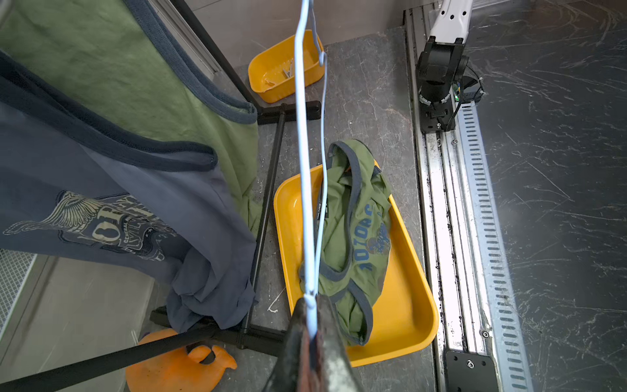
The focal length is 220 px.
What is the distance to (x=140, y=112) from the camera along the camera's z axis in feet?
0.938

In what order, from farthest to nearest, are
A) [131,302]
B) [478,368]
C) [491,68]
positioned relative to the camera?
[131,302], [491,68], [478,368]

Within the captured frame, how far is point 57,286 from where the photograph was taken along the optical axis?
18.31 inches

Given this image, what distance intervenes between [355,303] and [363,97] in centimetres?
49.3

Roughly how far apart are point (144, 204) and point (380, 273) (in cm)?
36.8

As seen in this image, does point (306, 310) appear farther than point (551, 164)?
No

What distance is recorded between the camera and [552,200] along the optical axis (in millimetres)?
404

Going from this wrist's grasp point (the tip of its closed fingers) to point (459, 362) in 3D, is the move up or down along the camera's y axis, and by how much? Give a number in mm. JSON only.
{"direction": "down", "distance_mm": 220}

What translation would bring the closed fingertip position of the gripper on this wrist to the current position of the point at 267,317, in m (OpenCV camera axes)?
(-0.103, 0.222, 0.396)

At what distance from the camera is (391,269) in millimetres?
443

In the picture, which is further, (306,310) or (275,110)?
(275,110)

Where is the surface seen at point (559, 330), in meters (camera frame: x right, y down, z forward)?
(0.388, 0.211, 0.345)

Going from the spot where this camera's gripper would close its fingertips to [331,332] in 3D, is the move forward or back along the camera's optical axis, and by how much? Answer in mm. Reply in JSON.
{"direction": "back", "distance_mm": 21}

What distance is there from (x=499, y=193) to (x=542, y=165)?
0.307ft

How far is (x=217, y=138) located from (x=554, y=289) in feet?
1.960

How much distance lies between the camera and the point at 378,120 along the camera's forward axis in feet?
1.896

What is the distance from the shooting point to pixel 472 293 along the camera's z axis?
1.295 feet

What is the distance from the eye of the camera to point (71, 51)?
0.719 feet

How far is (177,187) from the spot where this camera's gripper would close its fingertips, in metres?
0.275

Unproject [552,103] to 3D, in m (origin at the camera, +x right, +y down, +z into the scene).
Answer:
(0.503, -0.165, 0.460)

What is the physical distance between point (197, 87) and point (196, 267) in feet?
1.095

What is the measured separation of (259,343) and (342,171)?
366 mm

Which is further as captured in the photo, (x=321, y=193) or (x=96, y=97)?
(x=321, y=193)

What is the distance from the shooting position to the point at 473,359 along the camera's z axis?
358 millimetres

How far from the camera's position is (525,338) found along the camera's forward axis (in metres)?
0.354

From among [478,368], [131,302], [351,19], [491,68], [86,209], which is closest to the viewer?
[86,209]

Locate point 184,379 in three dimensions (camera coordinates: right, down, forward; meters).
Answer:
(-0.264, 0.370, 0.450)
